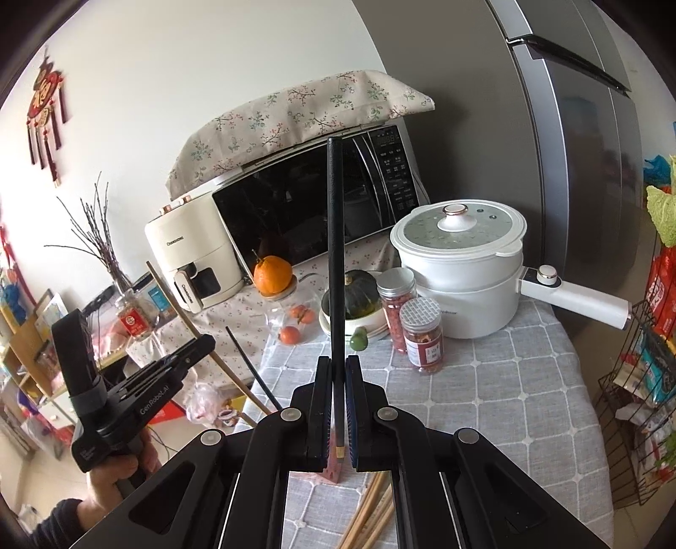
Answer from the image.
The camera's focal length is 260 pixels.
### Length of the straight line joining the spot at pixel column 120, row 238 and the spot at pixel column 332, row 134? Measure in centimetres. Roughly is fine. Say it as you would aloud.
eighty-five centimetres

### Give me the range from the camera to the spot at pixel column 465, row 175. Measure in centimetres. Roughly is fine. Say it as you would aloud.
fifty-nine centimetres

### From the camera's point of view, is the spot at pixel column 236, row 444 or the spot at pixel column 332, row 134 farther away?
the spot at pixel column 332, row 134

